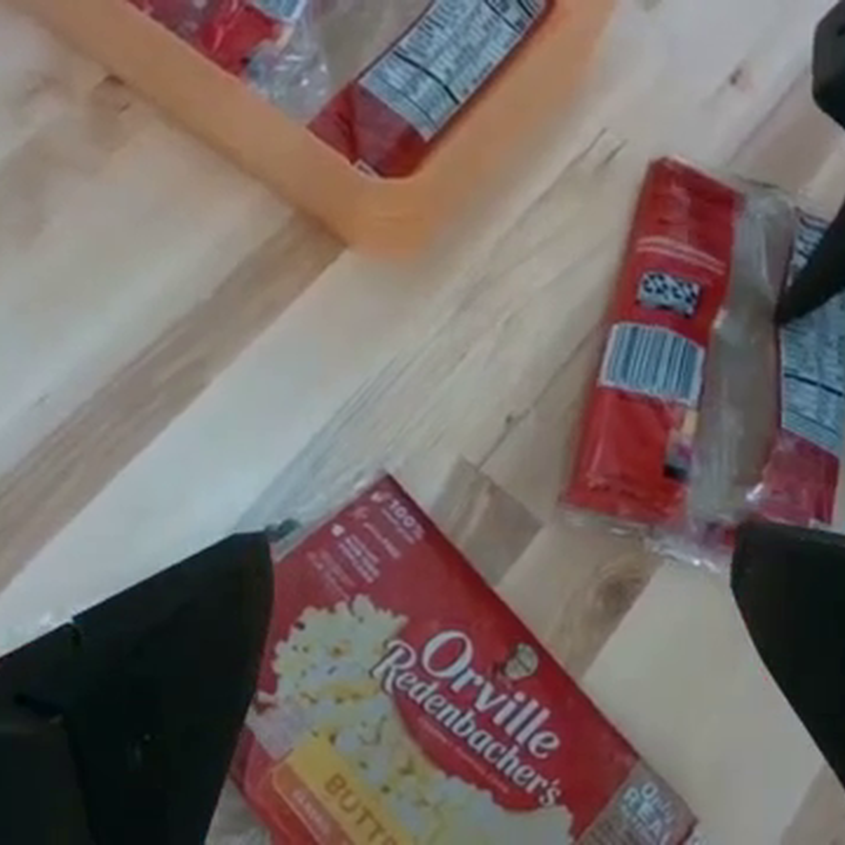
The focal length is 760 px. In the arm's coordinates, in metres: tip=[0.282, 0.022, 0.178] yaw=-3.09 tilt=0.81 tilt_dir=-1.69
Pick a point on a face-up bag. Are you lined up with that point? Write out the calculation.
Face-up bag: pixel (449, 719)
Going straight down, the gripper lands at: (376, 697)
Offset right in the picture ≈ 0.026 m
Offset up in the picture ≈ -0.007 m
Picture right, in the arm's axes = (cos(yaw), sin(yaw)) = (cos(-3.09), sin(-3.09)) = (-0.999, -0.052)
Picture up, in the arm's axes = (-sin(yaw), cos(yaw)) = (0.052, -0.999)
Move = offset right · picture right + offset up · picture up = 0.026 · (-0.999, -0.052) + (-0.007) · (0.052, -0.999) = (-0.026, 0.006) m
Target = tip + move = (0.282, 0.022) + (-0.026, 0.006) = (0.256, 0.028) m
Length of the move = √((-0.026)² + 0.006²) = 0.027 m
Lined up (within 0.02 m)? 0.027 ≥ 0.02, so no
